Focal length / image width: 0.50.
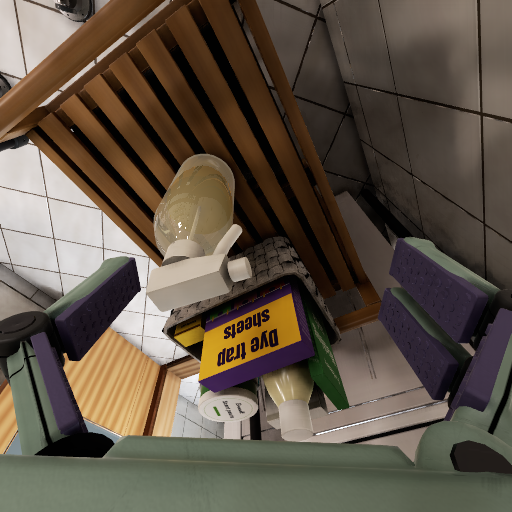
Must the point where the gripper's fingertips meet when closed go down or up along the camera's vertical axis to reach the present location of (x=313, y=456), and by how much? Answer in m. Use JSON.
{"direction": "down", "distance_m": 0.019}

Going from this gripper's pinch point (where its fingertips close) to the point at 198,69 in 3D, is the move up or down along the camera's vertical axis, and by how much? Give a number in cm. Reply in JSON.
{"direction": "up", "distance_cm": 22.4}

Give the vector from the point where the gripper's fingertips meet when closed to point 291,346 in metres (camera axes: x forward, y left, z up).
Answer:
(0.158, -0.036, -0.088)

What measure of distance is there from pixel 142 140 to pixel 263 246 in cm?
22.8

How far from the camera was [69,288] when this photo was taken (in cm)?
135.3

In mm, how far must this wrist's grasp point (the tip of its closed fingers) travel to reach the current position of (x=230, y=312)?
263

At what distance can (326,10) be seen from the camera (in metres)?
0.739

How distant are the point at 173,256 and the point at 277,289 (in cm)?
18.2

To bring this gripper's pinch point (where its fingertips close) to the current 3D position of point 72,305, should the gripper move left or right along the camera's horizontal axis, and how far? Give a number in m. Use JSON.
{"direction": "left", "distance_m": 0.065}

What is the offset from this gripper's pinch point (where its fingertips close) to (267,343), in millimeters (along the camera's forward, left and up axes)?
(175, -11, -90)

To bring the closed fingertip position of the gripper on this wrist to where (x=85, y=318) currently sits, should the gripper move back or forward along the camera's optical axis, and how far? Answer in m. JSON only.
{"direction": "back", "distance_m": 0.037}

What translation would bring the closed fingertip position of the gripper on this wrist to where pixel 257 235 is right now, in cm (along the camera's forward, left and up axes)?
(70.0, -0.2, 7.4)

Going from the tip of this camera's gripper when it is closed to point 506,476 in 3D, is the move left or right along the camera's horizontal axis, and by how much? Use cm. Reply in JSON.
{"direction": "right", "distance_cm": 2.9}

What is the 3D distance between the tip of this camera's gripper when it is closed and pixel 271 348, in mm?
192

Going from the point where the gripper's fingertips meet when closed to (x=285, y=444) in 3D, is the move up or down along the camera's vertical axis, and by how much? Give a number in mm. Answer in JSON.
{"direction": "down", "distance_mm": 18}

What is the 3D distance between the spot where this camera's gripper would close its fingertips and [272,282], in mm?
248

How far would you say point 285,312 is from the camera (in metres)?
0.323

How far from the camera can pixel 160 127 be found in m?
0.339

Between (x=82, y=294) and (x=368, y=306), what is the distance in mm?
474

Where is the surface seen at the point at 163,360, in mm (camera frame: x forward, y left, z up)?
(1763, 612, -692)
